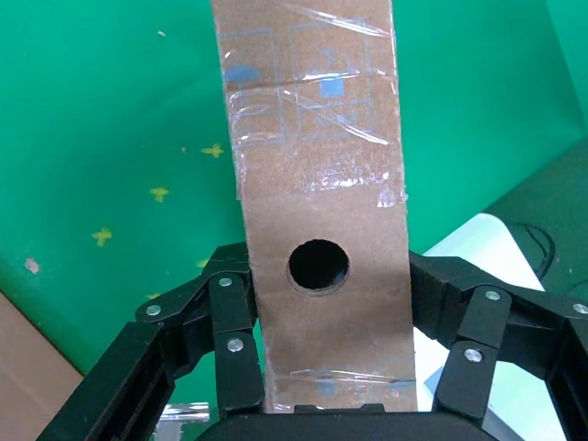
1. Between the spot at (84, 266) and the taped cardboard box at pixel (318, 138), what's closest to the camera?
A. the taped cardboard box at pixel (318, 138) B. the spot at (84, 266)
A
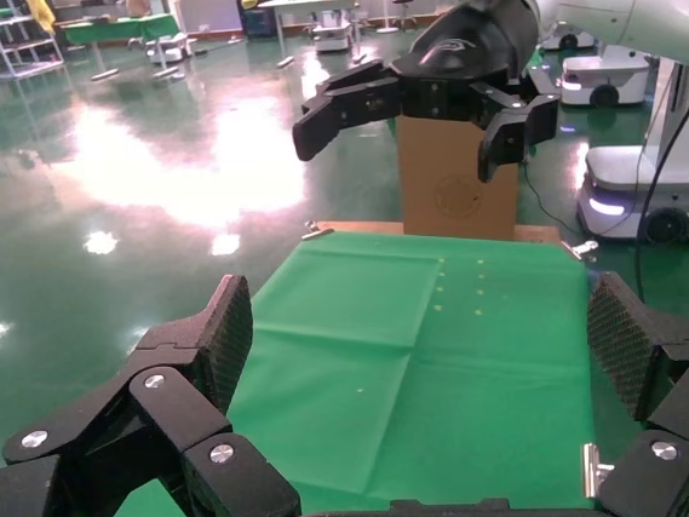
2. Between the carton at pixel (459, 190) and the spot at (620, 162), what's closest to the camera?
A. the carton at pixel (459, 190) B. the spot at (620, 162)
A
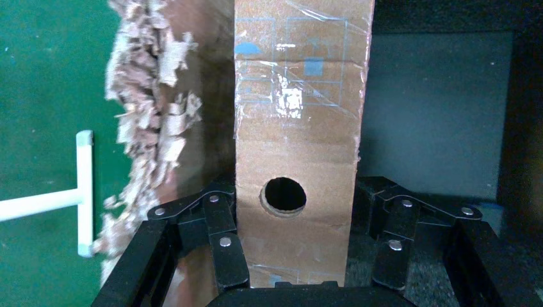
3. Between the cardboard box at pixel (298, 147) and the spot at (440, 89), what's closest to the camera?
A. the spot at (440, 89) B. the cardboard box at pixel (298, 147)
B
